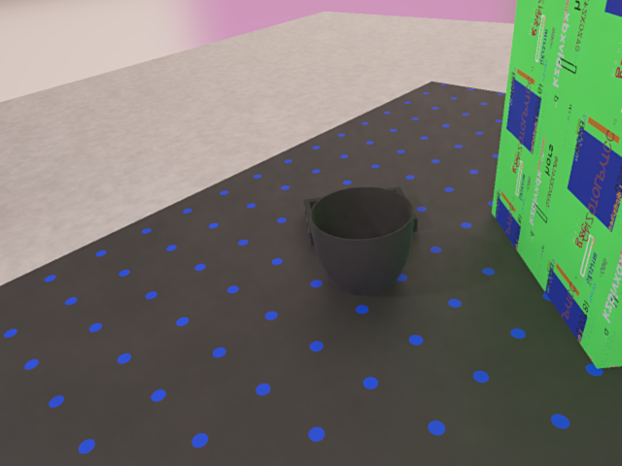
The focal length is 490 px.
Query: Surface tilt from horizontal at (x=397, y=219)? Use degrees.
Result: About 84 deg.
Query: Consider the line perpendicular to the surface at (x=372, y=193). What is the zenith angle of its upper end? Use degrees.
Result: About 89 deg.
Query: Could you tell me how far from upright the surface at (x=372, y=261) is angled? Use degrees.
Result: About 4 deg.
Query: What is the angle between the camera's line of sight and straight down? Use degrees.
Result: About 57 deg.
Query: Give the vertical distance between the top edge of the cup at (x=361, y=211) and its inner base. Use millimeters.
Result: About 53 millimetres.
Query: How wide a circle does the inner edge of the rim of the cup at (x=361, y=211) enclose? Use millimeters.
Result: About 73 millimetres.
